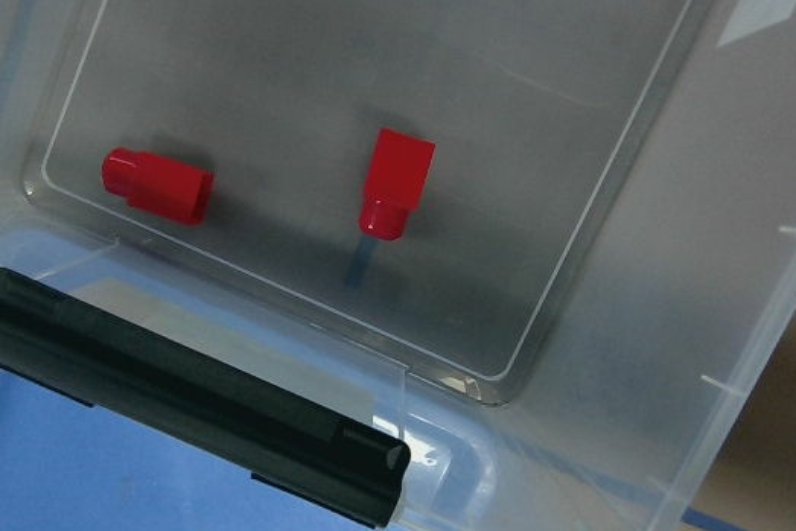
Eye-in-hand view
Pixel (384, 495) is 6.8 inches above the table.
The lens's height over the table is 16.9 inches.
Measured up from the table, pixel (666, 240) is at 2.8 inches.
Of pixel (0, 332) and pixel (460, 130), pixel (460, 130) is lower.
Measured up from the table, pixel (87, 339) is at 6.6 inches.
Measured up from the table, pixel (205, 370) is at 6.5 inches.
